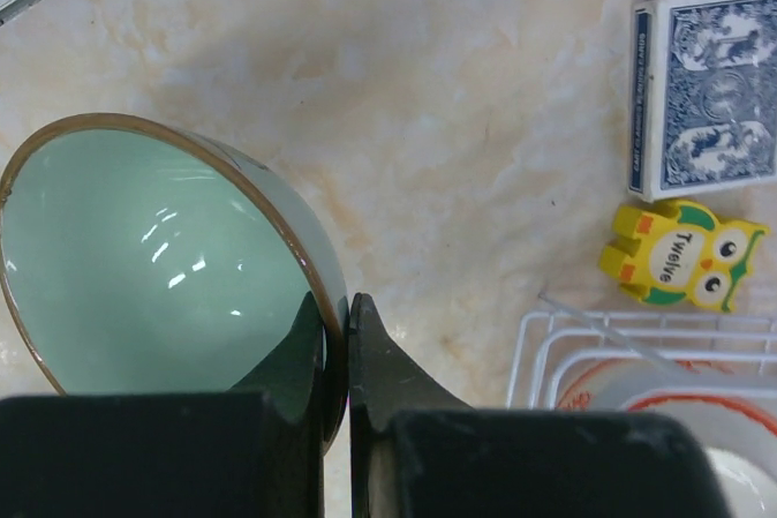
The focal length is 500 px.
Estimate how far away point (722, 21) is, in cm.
21.4
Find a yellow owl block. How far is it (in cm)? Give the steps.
Pixel: (677, 257)
Opposite edges: (618, 234), (743, 278)
Size in the image = sqrt((743 - 618)^2 + (278 - 234)^2) = 133 px
Physical size: about 6.5 cm
Distance from the camera = focal length * physical size / size in the image = 500 * 6.5 / 133 = 24.4 cm
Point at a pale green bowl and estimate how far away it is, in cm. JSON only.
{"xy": [165, 255], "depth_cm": 17.0}
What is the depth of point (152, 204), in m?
0.162
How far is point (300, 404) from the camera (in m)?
0.072
